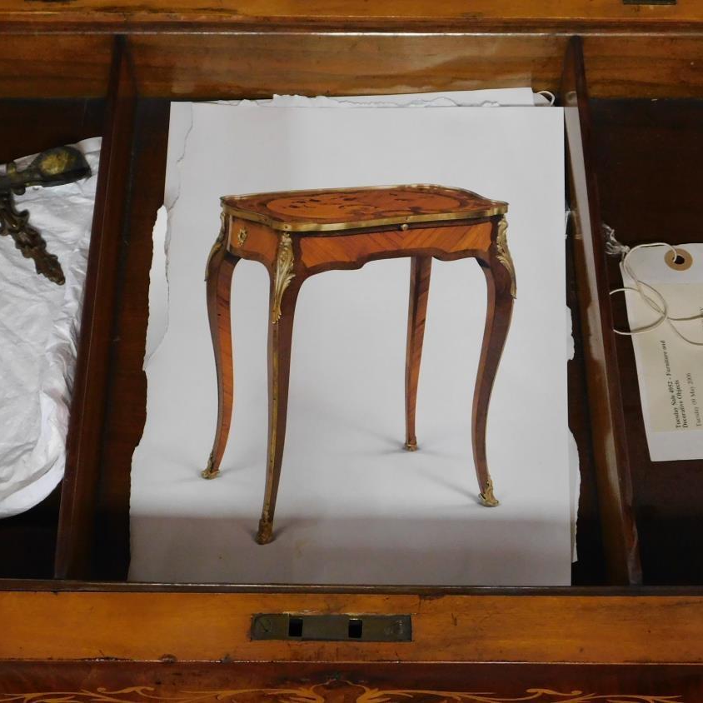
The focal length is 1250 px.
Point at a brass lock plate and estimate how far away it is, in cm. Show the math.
Position in the image: (332, 627)
Endpoints: (252, 625), (411, 628)
Span in pixels = sqrt((411 - 252)^2 + (628 - 625)^2) = 159 px
Actual span: about 6.8 cm
Distance = focal length * actual span / span in pixels = 1250 * 6.8 / 159 = 53.5 cm
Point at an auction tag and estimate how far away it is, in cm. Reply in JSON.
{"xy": [695, 373], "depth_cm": 63.9}
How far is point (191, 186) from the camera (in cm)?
66.6
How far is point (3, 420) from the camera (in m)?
0.62
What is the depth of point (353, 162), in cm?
66.8
